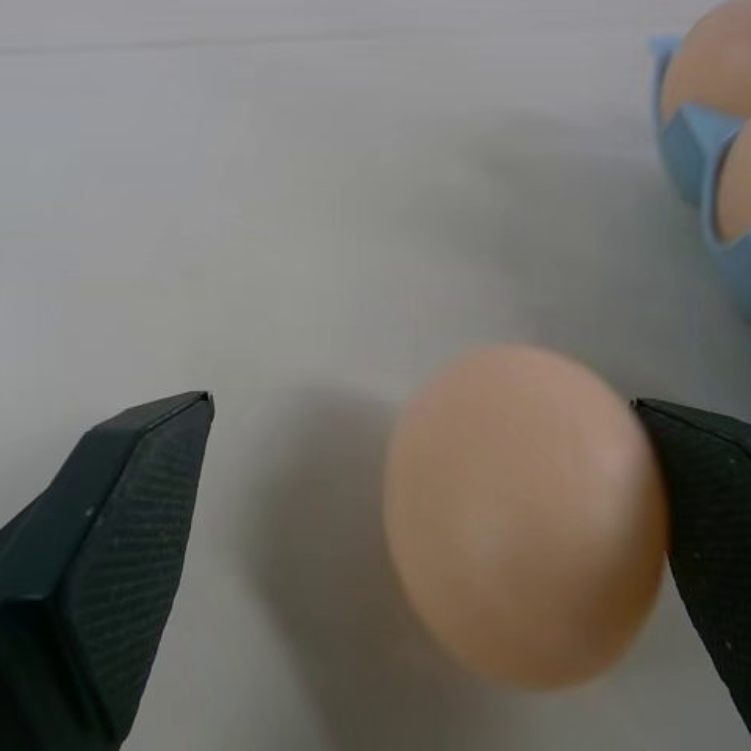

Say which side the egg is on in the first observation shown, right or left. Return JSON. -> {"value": "right"}
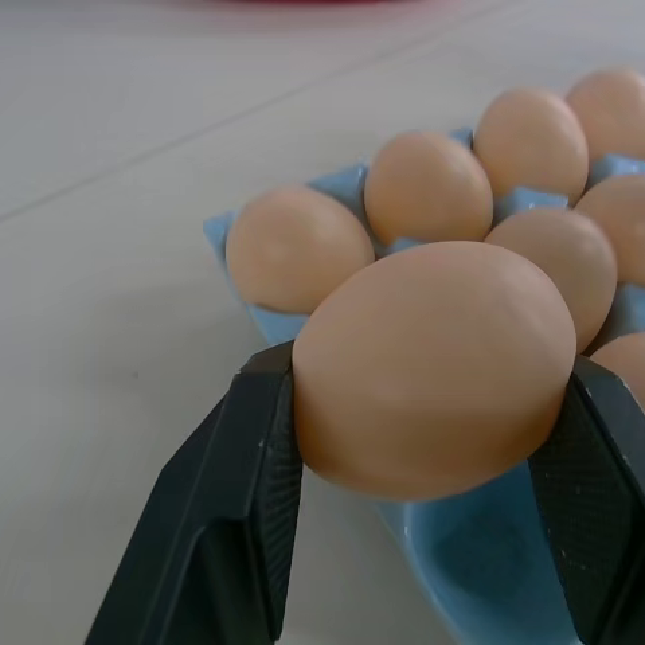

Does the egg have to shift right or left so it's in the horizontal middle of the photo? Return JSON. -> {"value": "left"}
